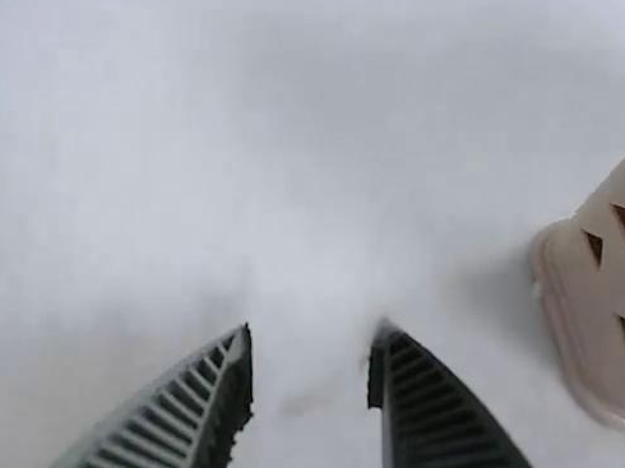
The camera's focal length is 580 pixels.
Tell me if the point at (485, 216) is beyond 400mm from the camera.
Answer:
No.
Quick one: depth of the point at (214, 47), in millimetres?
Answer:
204
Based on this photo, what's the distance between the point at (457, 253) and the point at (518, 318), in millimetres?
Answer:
26
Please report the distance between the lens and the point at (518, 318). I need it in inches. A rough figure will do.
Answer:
7
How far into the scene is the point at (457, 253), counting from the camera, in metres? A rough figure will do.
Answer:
0.19
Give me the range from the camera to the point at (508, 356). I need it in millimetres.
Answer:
179
